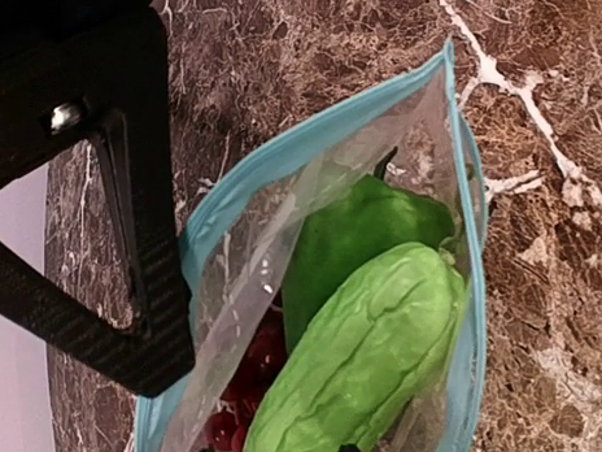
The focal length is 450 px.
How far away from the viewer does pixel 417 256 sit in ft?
0.374

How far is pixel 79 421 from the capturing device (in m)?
0.436

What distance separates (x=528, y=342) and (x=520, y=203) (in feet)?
0.227

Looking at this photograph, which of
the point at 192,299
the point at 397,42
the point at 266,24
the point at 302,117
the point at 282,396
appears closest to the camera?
the point at 192,299

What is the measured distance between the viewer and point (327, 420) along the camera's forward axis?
0.118 m

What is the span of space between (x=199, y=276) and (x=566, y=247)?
0.175m

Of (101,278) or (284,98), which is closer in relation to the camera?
(284,98)

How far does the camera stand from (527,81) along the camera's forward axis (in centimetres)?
21.4

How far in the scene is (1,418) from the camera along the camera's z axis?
0.457 metres

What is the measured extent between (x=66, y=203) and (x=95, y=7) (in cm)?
55.6

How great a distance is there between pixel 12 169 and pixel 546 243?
0.217 metres

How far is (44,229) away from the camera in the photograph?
0.578 metres

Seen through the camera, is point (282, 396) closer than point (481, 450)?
Yes

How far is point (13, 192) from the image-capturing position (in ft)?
1.888

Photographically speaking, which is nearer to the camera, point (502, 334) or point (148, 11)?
point (148, 11)

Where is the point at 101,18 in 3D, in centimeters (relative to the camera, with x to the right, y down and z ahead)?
(-3.4, -3.6, 6.5)

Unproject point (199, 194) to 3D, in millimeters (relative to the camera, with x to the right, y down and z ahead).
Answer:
(-85, -27, 364)

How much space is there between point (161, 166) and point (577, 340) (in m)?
0.197

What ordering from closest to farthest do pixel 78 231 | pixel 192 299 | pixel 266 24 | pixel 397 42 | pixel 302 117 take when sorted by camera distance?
pixel 192 299 < pixel 397 42 < pixel 302 117 < pixel 266 24 < pixel 78 231

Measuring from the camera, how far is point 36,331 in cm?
7.5

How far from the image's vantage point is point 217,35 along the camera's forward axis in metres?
0.391

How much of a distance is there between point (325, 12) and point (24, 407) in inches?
23.45

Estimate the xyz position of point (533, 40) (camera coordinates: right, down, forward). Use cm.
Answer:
(13.2, -10.3, 21.3)
